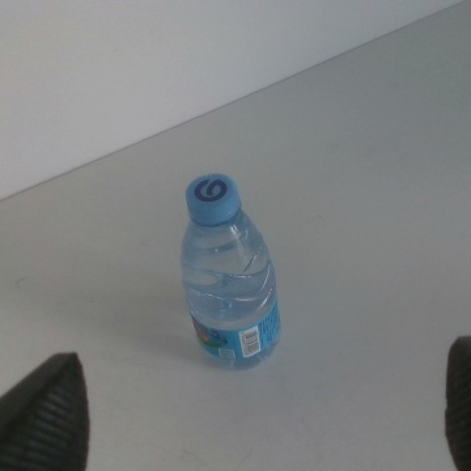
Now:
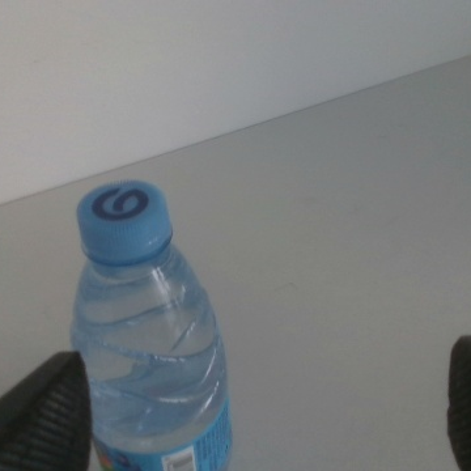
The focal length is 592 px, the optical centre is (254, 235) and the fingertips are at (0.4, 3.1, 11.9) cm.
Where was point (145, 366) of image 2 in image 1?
[226, 280]
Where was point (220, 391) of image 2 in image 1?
[272, 294]
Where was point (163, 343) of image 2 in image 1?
[237, 267]
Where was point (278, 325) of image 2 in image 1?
[312, 245]
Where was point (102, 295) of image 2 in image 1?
[200, 241]
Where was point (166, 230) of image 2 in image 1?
[238, 204]
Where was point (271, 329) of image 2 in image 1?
[307, 248]
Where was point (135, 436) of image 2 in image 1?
[222, 320]
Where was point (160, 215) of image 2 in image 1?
[234, 196]
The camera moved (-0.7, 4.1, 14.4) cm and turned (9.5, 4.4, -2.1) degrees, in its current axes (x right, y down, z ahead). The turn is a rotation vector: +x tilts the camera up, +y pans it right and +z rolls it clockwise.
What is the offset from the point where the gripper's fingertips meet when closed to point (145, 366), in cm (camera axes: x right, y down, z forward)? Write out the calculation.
Same point in image 1: (226, 280)
Lens distortion: small
Corrected for the turn = (226, 280) rotated by (-9.5, -4.4, 2.1) degrees = (175, 380)
Disparity in x = 175 − 145 = 30 px
Pixels from centre = 175 − 254 = -79 px
Depth = (focal length × move right − pixels from centre × move ahead) / disparity = (592 × (-0.7) − (-79) × 14.4) / 30 = (-414.4 − (-1137.6)) / 30 = 723.2 / 30 = 24.1 cm
Right of the camera = (x − centre x) × depth / focal length = (145 − 254) × 24.1 / 592 = -4.4 cm
Down from the camera = (y − centre y) × depth / focal length = (366 − 235) × 24.1 / 592 = 5.3 cm
From the fingertips = (right, down, depth) − fingertips = (-4.4, 5.3, 24.1) − (0.4, 3.1, 11.9) = (-4.8, 2.2, 12.2) cm
Would closing now pinch that exact spot? no
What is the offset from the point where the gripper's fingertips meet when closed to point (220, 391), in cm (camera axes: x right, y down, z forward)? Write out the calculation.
Same point in image 1: (272, 294)
Lens distortion: small
Corrected for the turn = (272, 294) rotated by (-9.5, -4.4, 2.1) degrees = (222, 396)
Disparity in y = 396 − 391 = 5 px, too small to triangulate
Depth ≈ 27.0 cm
Right of the camera = (x − centre x) × depth / focal length = (220 − 254) × 27.0 / 592 = -1.6 cm
Down from the camera = (y − centre y) × depth / focal length = (391 − 235) × 27.0 / 592 = 7.1 cm
From the fingertips = (right, down, depth) − fingertips = (-1.6, 7.1, 27.0) − (0.4, 3.1, 11.9) = (-2.0, 4.0, 15.1) cm
Would closing now pinch that exact spot? no
